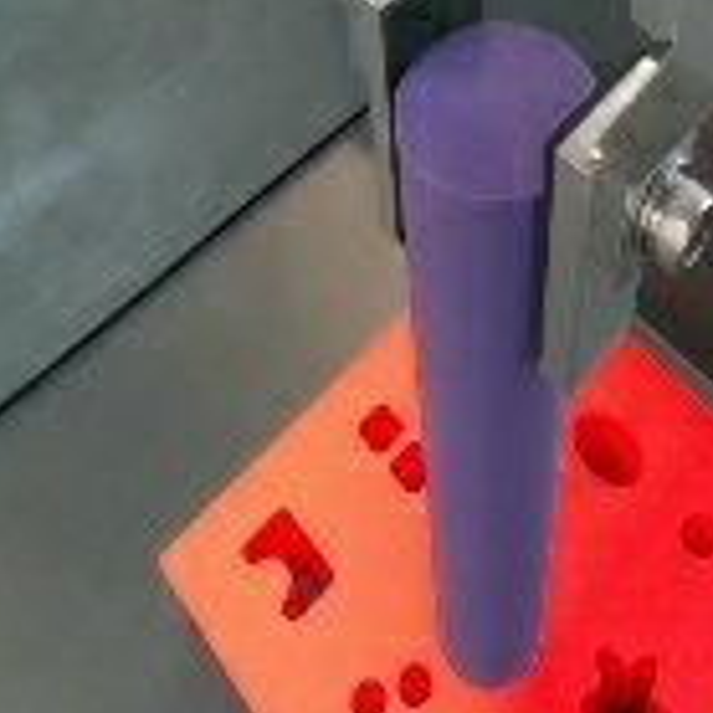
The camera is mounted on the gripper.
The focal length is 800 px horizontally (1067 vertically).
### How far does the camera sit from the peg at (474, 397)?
Depth: 148 mm.

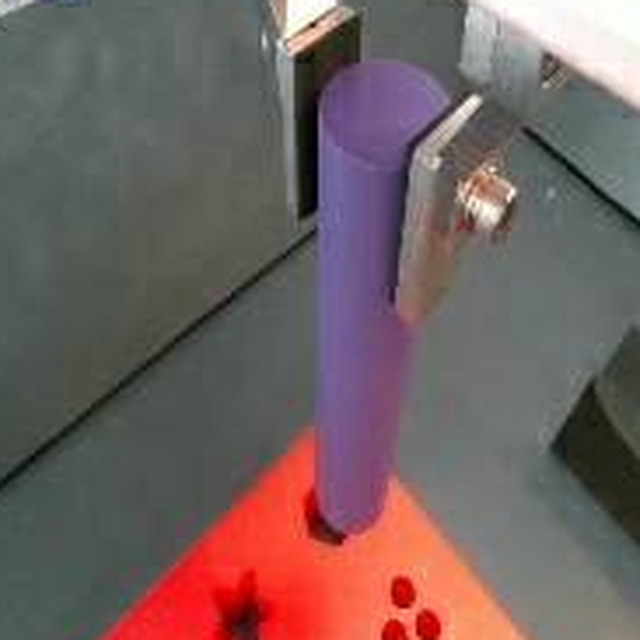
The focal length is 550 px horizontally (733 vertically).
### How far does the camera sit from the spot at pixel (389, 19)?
Depth: 532 mm.

